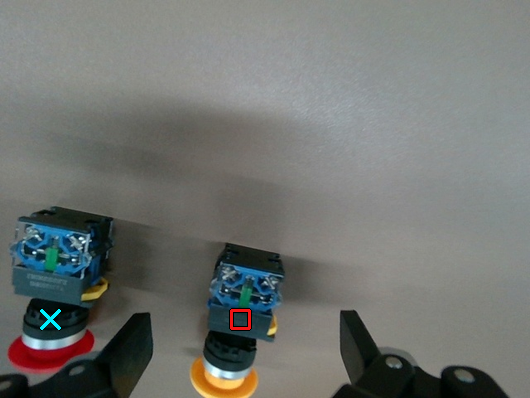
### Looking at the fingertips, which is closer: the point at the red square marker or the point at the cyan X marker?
The point at the red square marker.

